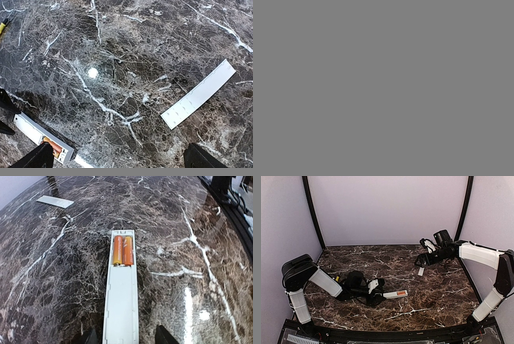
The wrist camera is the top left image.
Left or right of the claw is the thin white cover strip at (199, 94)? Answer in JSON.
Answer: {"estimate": "right"}
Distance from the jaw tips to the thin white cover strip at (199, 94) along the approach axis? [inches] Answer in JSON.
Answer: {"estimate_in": 4.9}
